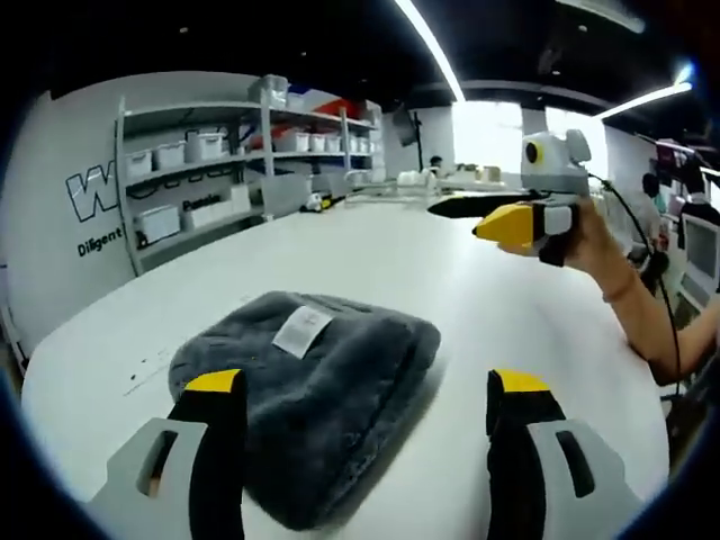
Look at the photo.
Where along the depth axis is the spot at pixel 187,200, counting from the camera?
~75.6 inches
When you look at this photo, can you tell me which of the two, the grey towel near 309,405 or the white table near 484,293, is positioned farther away from the camera that took it?
the white table
If you stretched a string from the grey towel near 309,405 straight to the spot at pixel 467,383, how long would it be?
~5.5 inches
Please determine whether the spot at pixel 226,386 is closer to the camera than the spot at pixel 343,304. (yes/no)
yes
Estimate the camera's range to the spot at pixel 467,383.
~7.2 inches
I need the actual distance from the white table near 484,293 to the spot at pixel 343,304, not the on-screen one.
~8.4 inches
Under 60 inches from the camera, the spot at pixel 221,198? (yes/no)
no
Work out how far the spot at pixel 469,223 is from the camera's viewpoint.
~27.8 inches
